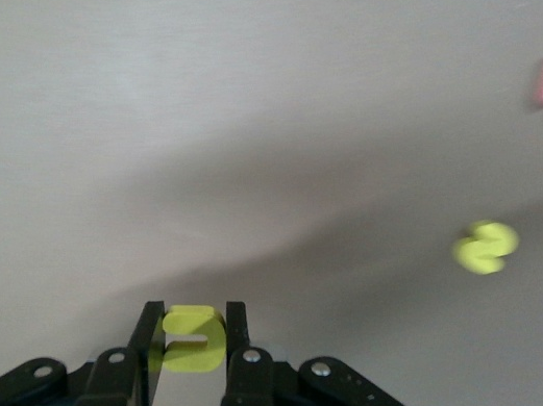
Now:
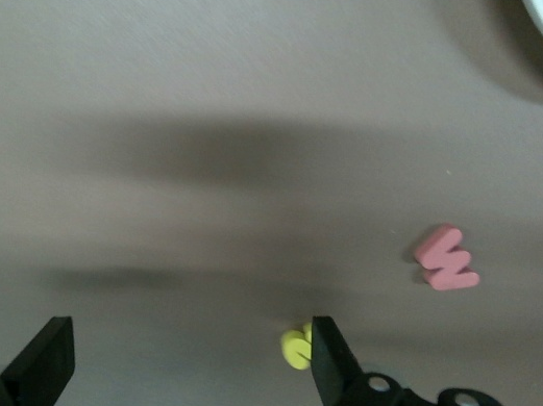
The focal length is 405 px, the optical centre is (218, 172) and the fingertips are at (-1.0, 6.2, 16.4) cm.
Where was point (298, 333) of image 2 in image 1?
[465, 239]
